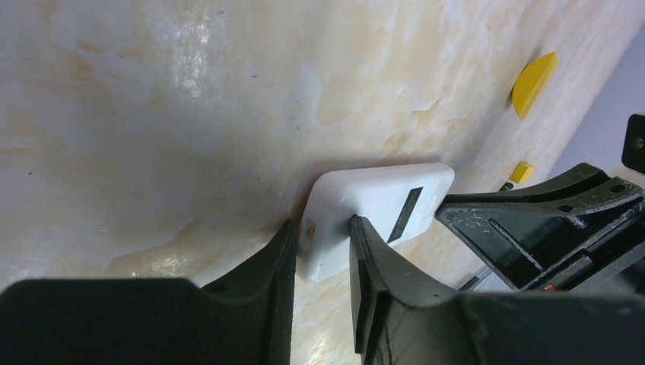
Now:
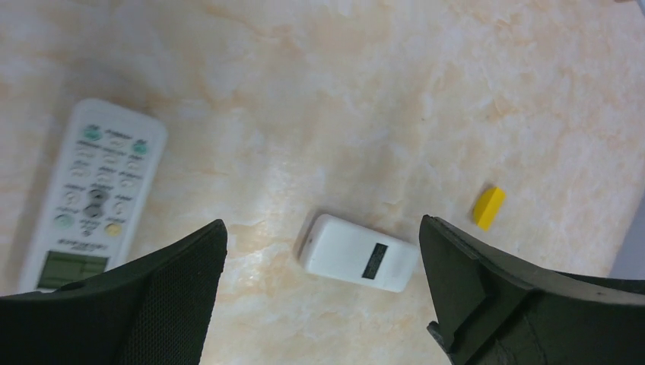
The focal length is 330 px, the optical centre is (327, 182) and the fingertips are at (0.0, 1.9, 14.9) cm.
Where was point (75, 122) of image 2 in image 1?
out of view
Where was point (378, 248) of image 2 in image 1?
[411, 196]
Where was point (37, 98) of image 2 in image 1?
out of view
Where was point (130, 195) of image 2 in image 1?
out of view
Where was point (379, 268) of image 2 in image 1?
[409, 219]
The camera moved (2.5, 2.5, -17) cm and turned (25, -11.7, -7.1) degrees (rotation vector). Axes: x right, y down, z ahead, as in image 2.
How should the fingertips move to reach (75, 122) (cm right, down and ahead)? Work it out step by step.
Match in image 1: out of view, so can't triangulate
Depth by eye: about 18.2 cm
Right of the camera: about -14.1 cm
Down from the camera: about -3.3 cm
Offset = (right, down, depth) - fingertips = (-14.1, -3.3, 18.2) - (0.0, 1.9, 14.9) = (-14.1, -5.2, 3.3) cm
If I closed now, would that point be between the fingertips? no
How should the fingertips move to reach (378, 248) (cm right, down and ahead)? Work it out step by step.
Match in image 1: (411, 196)
Lens distortion: small
Without the rotation = (411, 196) rotated by (-25, 11.7, 7.1) degrees = (494, 380)
Shift in y = 380 - 248 = 132 px
Pixels from centre = 380 - 182 = 198 px
Depth = (focal length * move down - pixels from centre * move ahead) / shift = (330 * 2.5 - 198 * (-17)) / 132 = (825 - (-3366)) / 132 = 4191 / 132 = 31.8 cm
Right of the camera = (x - centre x) * depth / focal length = (378 - 327) * 31.8 / 330 = 4.9 cm
Down from the camera = (y - centre y) * depth / focal length = (248 - 182) * 31.8 / 330 = 6.4 cm
Offset = (right, down, depth) - fingertips = (4.9, 6.4, 31.8) - (0.0, 1.9, 14.9) = (4.9, 4.5, 16.9) cm
If I closed now, would that point be between the fingertips? no
